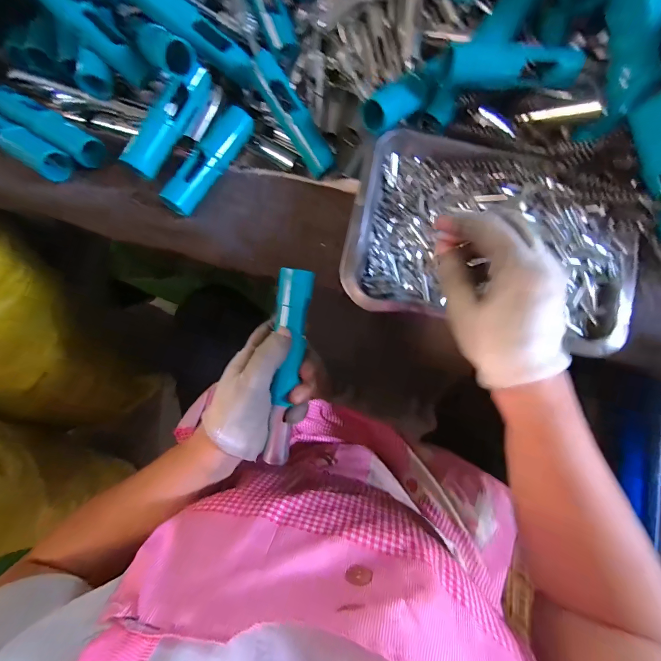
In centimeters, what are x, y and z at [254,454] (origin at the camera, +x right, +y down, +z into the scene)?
(-6.6, 10.8, 28.7)

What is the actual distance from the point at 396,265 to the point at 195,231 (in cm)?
20.5

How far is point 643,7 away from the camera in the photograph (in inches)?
10.34

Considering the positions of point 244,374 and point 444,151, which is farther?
point 444,151

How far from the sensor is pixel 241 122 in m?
0.337

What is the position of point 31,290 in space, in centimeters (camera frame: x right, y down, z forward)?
(-48.0, -6.3, 53.1)

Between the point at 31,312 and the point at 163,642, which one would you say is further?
the point at 31,312

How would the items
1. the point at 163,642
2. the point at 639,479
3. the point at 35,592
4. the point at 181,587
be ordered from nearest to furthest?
the point at 163,642 < the point at 181,587 < the point at 35,592 < the point at 639,479

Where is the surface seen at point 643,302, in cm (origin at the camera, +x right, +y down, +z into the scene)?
(30.9, -2.7, 32.8)

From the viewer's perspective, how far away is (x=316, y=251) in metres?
0.386

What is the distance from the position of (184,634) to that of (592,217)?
0.424 meters

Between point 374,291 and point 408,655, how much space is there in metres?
0.245

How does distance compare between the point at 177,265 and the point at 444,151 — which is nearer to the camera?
the point at 444,151

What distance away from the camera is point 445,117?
0.316m

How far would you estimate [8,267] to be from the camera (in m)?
0.487

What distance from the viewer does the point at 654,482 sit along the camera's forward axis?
0.475 m

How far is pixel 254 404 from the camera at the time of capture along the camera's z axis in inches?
10.40

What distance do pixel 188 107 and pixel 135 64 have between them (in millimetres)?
57

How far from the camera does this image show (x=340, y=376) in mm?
882

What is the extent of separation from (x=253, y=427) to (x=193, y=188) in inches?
9.12

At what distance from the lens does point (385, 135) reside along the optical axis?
305mm

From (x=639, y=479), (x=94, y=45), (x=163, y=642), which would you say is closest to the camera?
(x=163, y=642)

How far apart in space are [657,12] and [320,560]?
19.15 inches
